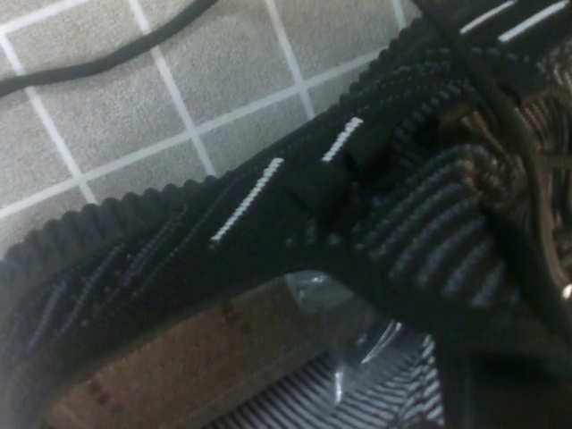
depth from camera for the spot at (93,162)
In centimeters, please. Estimated at 17.1 centimeters.
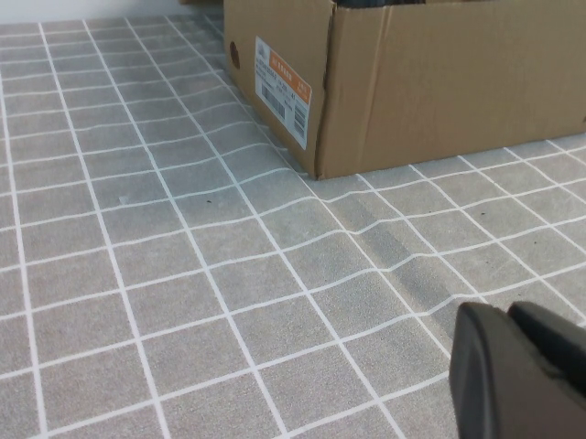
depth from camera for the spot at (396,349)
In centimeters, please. Estimated at 29.0 centimeters.
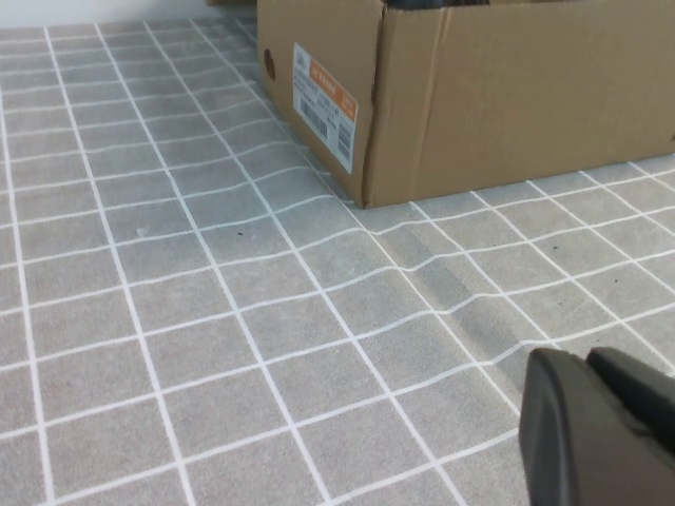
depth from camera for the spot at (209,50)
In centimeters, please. Estimated at 61.8 centimeters.
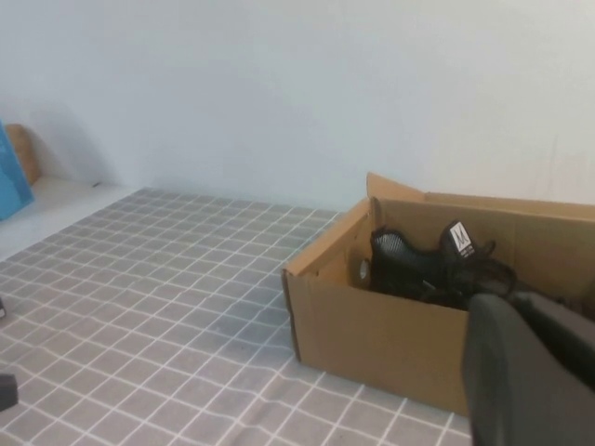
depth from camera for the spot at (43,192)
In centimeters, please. Estimated at 136.5 centimeters.
